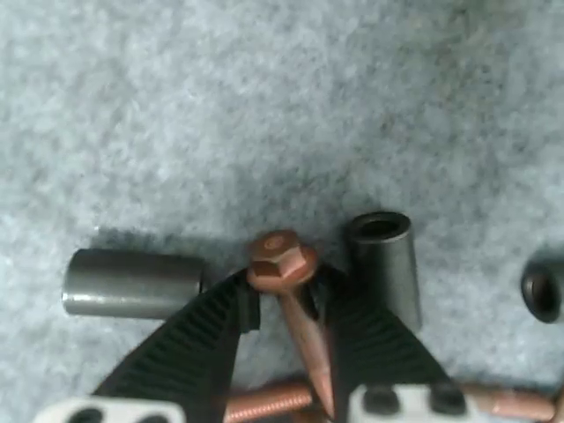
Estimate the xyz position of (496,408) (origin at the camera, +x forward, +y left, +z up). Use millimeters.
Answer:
(138, -75, -68)

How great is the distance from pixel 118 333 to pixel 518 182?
0.425ft

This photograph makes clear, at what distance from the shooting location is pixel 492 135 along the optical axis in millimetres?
111

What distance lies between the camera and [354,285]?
10.8 centimetres

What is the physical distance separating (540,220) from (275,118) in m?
0.087

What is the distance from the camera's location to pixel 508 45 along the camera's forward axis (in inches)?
4.04

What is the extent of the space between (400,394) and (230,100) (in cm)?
7.8

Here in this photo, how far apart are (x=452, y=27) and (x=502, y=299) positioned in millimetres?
87

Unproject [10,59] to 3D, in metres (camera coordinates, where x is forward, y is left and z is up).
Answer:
(0.095, 0.065, 0.037)

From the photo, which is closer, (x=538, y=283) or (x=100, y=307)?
(x=100, y=307)

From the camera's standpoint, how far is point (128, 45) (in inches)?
3.78

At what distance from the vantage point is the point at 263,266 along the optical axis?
0.106 m

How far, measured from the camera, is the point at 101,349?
12.7 cm

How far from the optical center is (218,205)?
11.2 cm

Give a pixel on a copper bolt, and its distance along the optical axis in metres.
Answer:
[282,260], 0.105 metres

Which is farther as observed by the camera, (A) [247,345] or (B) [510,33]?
(A) [247,345]

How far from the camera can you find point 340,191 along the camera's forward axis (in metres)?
0.114

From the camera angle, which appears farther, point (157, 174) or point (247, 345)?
point (247, 345)
